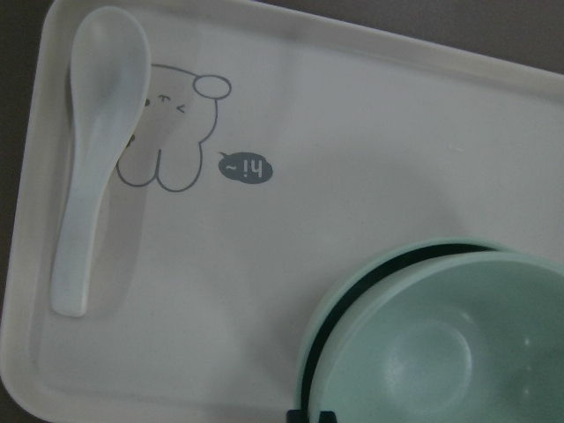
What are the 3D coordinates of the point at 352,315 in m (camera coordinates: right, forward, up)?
(0.030, 0.176, -0.043)

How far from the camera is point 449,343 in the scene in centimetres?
20.3

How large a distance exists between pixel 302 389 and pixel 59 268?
0.419 ft

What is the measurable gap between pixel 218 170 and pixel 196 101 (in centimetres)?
3.7

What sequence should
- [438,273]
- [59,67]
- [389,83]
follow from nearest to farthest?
[438,273]
[59,67]
[389,83]

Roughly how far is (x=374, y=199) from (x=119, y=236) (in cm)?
13.6

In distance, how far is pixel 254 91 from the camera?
0.213m

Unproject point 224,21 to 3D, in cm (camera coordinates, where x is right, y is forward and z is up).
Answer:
(-2.9, 20.8, 9.7)

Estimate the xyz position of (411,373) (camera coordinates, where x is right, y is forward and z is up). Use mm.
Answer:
(64, 203, -79)

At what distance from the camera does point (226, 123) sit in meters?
0.212

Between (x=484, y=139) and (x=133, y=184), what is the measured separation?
19.2 centimetres

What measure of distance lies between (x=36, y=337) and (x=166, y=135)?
4.82 inches

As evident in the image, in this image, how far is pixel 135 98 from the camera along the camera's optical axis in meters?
0.193

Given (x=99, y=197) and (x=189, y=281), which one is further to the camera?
(x=189, y=281)

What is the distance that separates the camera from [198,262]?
0.707 ft

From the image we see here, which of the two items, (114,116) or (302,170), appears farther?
(302,170)

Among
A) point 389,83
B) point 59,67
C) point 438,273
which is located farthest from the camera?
point 389,83

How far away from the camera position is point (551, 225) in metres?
0.239

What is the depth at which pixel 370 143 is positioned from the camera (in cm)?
22.3

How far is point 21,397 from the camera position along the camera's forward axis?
202 millimetres

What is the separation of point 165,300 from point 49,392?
0.245ft

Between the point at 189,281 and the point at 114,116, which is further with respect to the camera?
the point at 189,281

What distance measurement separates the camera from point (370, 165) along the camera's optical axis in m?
0.223
